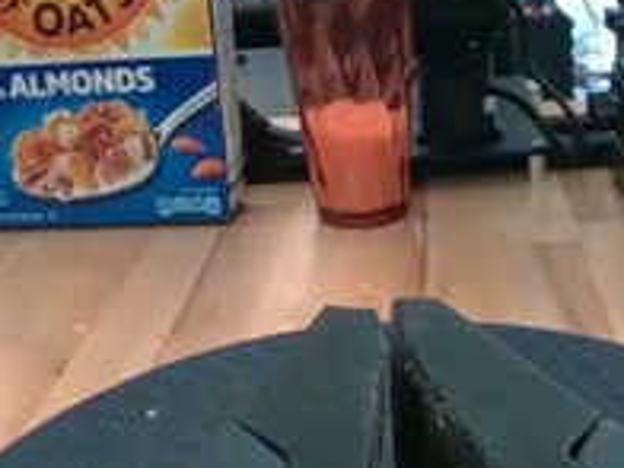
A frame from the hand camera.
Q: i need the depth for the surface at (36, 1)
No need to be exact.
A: Roughly 67 cm.
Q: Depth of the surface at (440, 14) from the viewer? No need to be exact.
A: 71 cm, roughly.
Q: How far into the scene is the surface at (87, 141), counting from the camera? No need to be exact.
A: Approximately 70 cm.
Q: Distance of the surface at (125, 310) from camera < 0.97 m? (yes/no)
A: yes
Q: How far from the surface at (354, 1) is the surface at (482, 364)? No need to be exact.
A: ~55 cm
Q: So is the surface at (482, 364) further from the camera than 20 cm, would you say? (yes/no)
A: no
